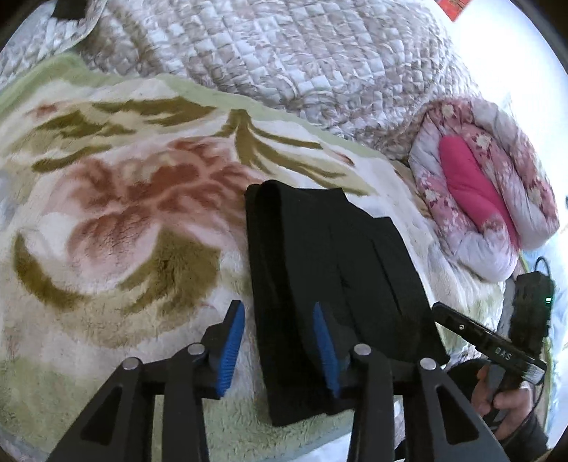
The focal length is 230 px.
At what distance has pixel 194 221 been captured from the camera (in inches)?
6.56

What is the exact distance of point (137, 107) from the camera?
0.205 m

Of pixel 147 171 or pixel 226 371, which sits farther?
pixel 147 171

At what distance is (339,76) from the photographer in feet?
1.259

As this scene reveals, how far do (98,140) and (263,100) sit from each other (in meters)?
0.328

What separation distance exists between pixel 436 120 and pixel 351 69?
0.970 ft

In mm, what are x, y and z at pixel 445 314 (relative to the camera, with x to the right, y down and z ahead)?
(168, 82, 178)

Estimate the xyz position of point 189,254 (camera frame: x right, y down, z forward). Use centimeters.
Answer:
(-6.7, 1.6, 15.0)

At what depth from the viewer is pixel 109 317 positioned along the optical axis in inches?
3.90

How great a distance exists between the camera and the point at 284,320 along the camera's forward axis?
0.142 meters

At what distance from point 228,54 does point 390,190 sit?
404 millimetres

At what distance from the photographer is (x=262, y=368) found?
0.124 meters

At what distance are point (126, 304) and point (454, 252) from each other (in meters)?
0.575

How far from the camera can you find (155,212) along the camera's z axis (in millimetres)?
160

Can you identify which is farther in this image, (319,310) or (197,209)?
(197,209)

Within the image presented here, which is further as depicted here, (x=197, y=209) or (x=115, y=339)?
(x=197, y=209)

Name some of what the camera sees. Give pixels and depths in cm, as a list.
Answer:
- floral blanket (97, 222): 13.5 cm

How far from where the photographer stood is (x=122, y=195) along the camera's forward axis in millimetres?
161
